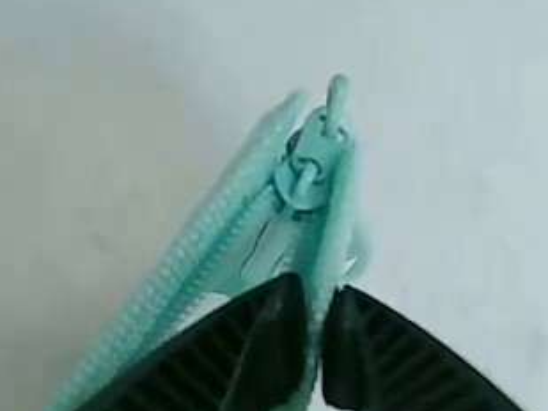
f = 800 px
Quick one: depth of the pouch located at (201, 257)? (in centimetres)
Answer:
15.6 centimeters
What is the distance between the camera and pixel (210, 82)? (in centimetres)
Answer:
31.5 centimeters
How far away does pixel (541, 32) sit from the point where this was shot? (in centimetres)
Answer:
32.6 centimeters
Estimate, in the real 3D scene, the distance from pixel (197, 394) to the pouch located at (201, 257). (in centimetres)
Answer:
5.0 centimeters
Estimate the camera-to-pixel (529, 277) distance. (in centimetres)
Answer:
31.6 centimeters
